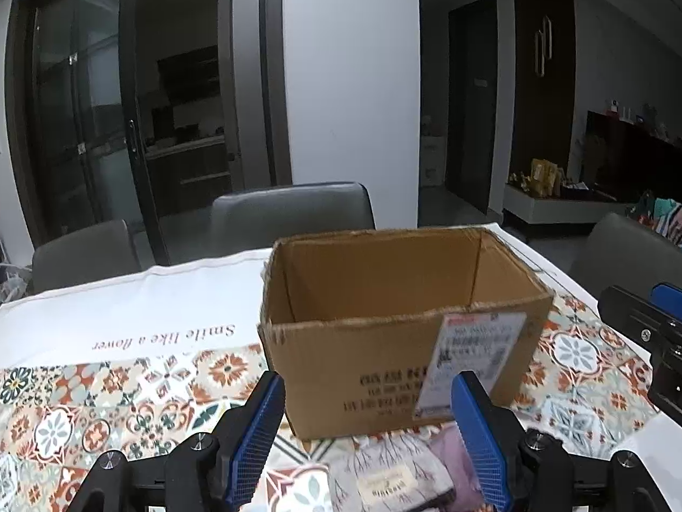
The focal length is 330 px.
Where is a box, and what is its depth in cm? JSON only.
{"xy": [355, 308], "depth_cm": 39.0}
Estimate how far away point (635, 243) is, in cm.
46.8
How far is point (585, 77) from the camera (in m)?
1.969
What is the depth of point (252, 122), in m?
1.313
